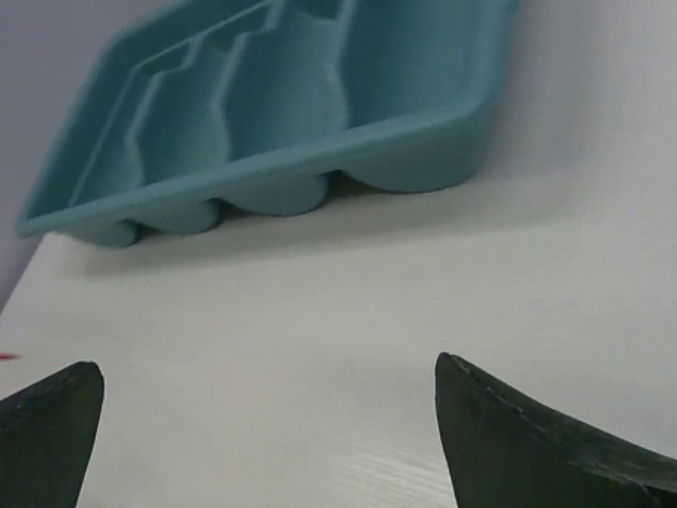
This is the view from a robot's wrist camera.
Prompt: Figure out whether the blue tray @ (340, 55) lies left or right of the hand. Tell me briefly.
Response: Confirmed: right.

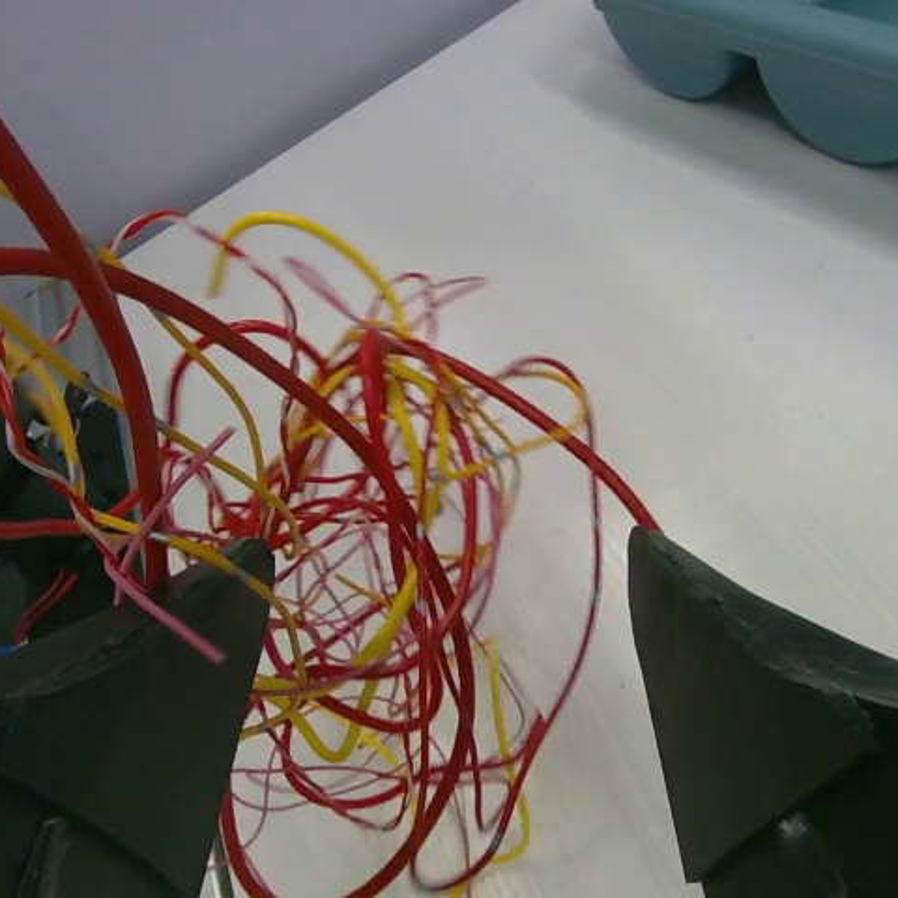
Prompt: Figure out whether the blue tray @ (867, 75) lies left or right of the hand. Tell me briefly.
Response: Confirmed: right.

